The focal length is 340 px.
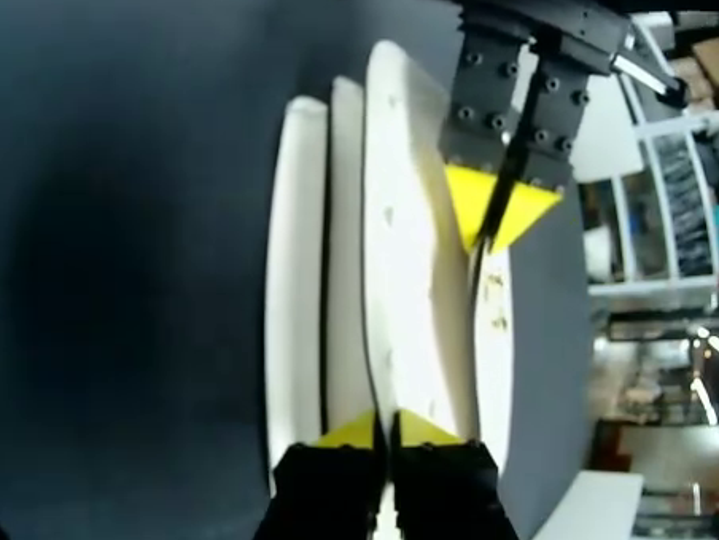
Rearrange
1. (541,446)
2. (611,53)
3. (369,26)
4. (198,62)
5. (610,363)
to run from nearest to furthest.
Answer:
(611,53) → (198,62) → (369,26) → (541,446) → (610,363)

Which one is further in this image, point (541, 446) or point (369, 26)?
point (541, 446)

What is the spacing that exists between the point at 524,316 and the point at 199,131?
0.31 meters

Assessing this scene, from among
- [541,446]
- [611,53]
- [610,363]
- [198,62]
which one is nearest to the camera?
[611,53]

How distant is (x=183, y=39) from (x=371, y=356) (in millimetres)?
162

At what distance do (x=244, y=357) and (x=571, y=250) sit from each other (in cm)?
50.7

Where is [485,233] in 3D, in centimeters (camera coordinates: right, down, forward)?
(5.4, -1.6, 13.8)

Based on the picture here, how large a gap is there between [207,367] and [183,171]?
0.253 feet

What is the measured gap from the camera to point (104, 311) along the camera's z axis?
9.4 centimetres

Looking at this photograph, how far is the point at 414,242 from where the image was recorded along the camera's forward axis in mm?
131

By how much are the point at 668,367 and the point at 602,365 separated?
0.83m

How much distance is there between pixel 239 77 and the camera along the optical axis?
0.14m

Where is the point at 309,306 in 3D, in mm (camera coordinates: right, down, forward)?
(-22, 16, 144)

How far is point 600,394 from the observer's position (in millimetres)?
2990

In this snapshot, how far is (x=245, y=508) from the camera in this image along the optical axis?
0.374ft

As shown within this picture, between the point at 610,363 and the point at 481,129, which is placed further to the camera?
the point at 610,363

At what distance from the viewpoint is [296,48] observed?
0.16m

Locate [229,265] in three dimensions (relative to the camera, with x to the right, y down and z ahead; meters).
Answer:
(-0.052, -0.002, 0.129)

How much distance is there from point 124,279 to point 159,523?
0.10 meters

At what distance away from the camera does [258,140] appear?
141 mm

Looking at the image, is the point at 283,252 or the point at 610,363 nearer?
the point at 283,252

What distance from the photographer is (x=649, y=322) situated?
1.94m

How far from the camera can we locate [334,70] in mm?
174
